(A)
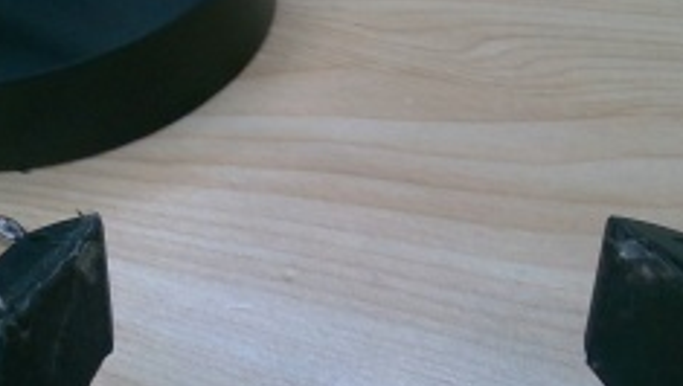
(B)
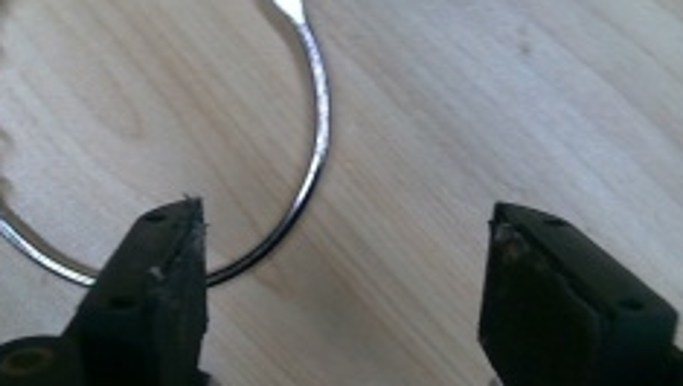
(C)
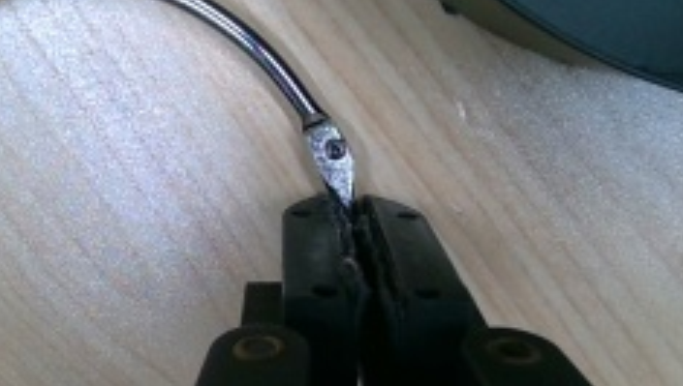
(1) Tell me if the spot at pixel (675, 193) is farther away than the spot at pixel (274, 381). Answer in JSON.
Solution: {"answer": true}
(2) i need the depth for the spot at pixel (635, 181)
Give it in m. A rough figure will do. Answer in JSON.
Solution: {"answer_m": 0.11}
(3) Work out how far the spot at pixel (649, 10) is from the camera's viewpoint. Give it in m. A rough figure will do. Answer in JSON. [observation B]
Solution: {"answer_m": 0.16}
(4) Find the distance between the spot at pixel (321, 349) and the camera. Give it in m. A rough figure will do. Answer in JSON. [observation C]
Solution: {"answer_m": 0.07}
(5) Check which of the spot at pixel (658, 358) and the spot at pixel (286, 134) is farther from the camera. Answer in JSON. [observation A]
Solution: {"answer": "spot at pixel (286, 134)"}
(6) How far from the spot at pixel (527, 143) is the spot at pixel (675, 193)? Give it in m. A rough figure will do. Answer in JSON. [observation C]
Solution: {"answer_m": 0.03}
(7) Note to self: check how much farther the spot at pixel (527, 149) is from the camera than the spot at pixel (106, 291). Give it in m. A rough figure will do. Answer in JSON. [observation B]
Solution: {"answer_m": 0.08}
